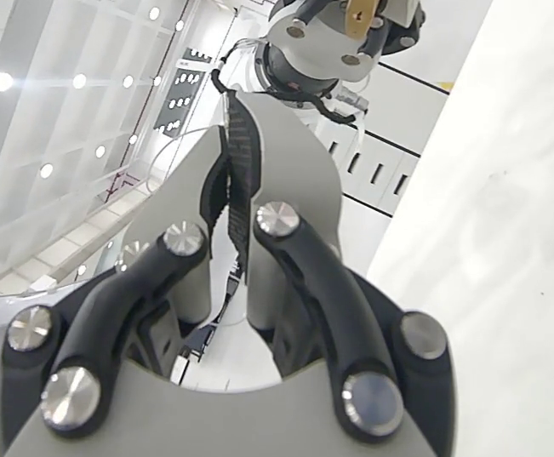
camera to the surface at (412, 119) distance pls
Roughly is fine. 2.36 m
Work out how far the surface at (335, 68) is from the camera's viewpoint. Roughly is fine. 0.26 m
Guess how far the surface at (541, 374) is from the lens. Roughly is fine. 0.32 m
